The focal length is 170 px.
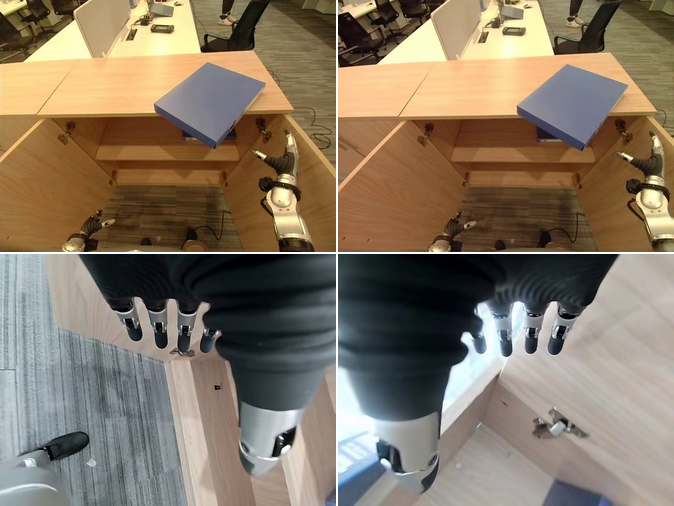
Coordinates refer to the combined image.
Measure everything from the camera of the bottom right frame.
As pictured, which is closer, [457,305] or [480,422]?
[457,305]

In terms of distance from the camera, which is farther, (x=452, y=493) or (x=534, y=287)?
(x=452, y=493)

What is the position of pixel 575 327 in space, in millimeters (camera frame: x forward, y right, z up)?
(168, 78, 61)

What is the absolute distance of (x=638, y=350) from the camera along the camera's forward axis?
0.15 metres

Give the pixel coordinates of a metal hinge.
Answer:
(557, 426)

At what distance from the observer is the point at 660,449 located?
0.677ft

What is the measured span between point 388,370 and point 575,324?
167 mm

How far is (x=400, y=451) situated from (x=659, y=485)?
35.9 cm

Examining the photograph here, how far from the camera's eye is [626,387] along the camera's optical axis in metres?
0.18

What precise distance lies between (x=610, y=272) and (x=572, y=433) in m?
0.24

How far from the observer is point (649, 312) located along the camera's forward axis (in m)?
0.13

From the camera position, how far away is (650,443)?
209 millimetres

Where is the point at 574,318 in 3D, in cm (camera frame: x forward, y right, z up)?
(12.2, 5.6, 5.1)

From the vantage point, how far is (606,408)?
0.698 ft

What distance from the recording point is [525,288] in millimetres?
72

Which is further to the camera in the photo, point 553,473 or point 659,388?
point 553,473

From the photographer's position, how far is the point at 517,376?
26.8cm

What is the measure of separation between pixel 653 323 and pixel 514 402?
0.23 metres
